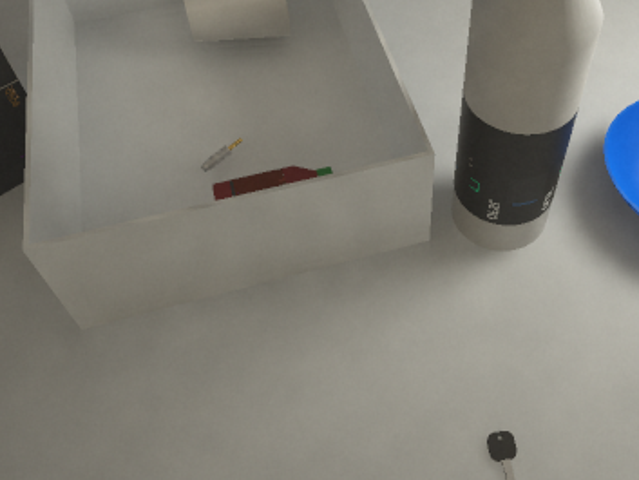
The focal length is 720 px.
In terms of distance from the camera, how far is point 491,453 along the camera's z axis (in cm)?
53.5

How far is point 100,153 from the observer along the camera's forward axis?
729 millimetres

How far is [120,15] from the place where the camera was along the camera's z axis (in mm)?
845

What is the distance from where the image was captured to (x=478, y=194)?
0.579 m

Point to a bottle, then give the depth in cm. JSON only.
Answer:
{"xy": [524, 78], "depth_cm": 45.8}

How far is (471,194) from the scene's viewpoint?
0.588 metres

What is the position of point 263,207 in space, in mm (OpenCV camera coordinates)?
(-40, -26, 549)

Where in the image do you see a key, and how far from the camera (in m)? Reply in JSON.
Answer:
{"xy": [504, 455], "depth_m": 0.534}

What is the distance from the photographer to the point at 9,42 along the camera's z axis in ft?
2.743

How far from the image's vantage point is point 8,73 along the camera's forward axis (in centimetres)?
63.1

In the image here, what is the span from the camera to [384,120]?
27.19 inches

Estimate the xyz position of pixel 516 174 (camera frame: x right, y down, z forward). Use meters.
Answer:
(0.152, -0.050, 0.540)
